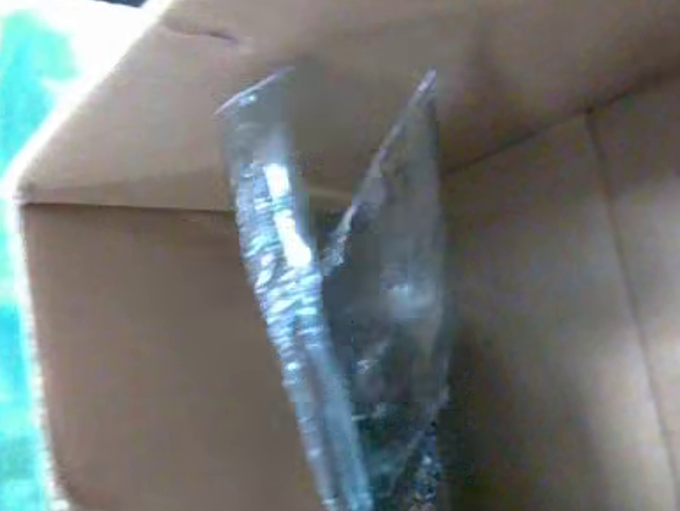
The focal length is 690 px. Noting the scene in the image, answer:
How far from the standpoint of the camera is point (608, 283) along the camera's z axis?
244 mm

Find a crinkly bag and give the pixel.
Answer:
(355, 378)

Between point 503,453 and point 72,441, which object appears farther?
point 503,453

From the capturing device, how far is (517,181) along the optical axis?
0.271 meters

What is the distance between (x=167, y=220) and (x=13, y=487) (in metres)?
3.335

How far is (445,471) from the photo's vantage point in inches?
11.69

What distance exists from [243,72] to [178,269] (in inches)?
4.12

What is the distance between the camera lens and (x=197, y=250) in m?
0.268

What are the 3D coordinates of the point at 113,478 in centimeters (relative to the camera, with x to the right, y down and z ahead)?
(-7.5, 7.4, 22.5)

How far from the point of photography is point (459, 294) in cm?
29.3

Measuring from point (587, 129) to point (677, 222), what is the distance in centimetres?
4.7

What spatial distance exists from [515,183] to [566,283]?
0.146ft

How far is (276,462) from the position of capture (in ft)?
0.884

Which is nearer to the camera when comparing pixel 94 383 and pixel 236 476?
pixel 94 383

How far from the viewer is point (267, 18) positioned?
156mm

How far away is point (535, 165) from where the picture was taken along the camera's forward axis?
0.869 feet

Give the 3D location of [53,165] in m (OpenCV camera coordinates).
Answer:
(-0.086, -0.027, 0.209)

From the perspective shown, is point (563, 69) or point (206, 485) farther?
point (206, 485)
